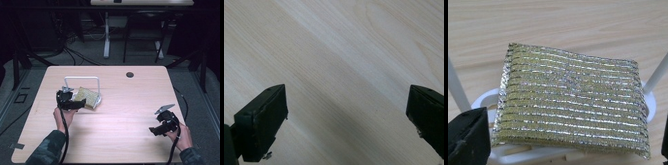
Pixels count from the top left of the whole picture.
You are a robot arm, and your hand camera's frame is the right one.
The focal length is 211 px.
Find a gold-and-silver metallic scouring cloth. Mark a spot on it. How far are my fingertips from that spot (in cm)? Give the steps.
Where the fingertips would meet: at (575, 122), depth: about 11.4 cm
Gold-and-silver metallic scouring cloth: at (572, 101), depth: about 16.9 cm
Forward = object depth - fingertip depth = 16.9 - 11.4 = 5.5 cm
Right of the fingertips: about 0.2 cm
Down from the fingertips: about -1.3 cm
Straight-line distance = sqrt(forward^2 + right^2 + down^2) = sqrt(5.5^2 + 0.2^2 + (-1.3)^2) = 5.7 cm
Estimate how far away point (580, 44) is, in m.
0.261
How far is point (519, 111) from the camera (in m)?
0.161
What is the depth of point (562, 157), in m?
0.184
